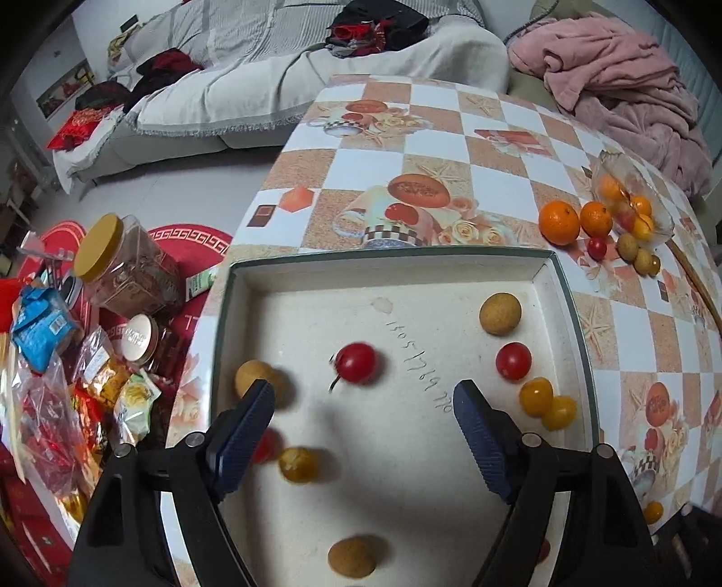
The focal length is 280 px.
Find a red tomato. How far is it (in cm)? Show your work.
Position in the image: (357, 369)
Edges: (333, 367), (379, 359)
Apparent size = √((379 − 333)² + (367 − 359)²) = 47 px
Real size ≈ 2.5 cm
Depth = focal length × real size ÷ apparent size = 280 × 2.5 ÷ 47 = 14.9 cm
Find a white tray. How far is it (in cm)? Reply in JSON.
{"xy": [548, 289], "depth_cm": 16.1}
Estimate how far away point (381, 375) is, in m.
0.156
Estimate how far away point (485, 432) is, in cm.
7.8
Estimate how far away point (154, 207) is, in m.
1.034
